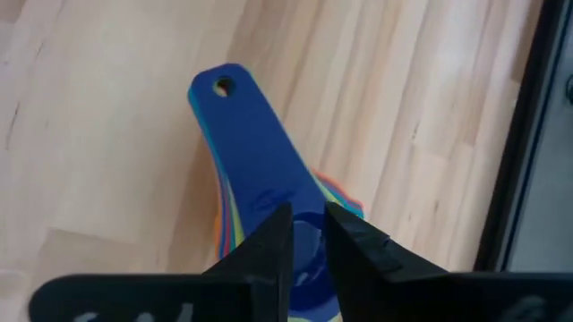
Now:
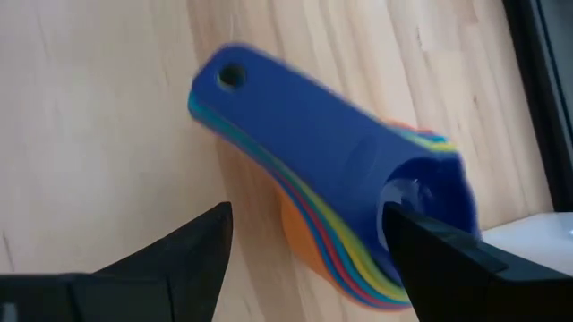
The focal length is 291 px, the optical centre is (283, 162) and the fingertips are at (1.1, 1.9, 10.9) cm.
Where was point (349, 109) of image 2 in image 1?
[294, 154]
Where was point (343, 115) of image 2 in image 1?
[284, 157]
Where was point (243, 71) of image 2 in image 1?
[234, 86]
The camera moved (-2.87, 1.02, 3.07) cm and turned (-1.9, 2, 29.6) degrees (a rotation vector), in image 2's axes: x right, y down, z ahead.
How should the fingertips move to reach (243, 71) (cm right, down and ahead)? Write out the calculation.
Match in image 1: (234, 86)
Lens distortion: small
Without the rotation = (234, 86) rotated by (1.9, -2, -29.6) degrees = (189, 113)
Parallax in x = 189 - 243 = -54 px
Pixels from centre = 189 - 283 = -94 px
Depth = (focal length * move right - pixels from centre * move ahead) / parallax = (291 * (-2.87) - (-94) * 3.07) / (-54) = (-835.17 - (-288.58)) / (-54) = -546.59 / (-54) = 10.1 cm
Right of the camera = (x - centre x) * depth / focal length = (243 - 283) * 10.1 / 291 = -1.4 cm
Down from the camera = (y - centre y) * depth / focal length = (71 - 162) * 10.1 / 291 = -3.2 cm
Offset = (right, down, depth) - fingertips = (-1.4, -3.2, 10.1) - (1.1, 1.9, 10.9) = (-2.5, -5.1, -0.8) cm
If I closed now, would that point be between the fingertips? no
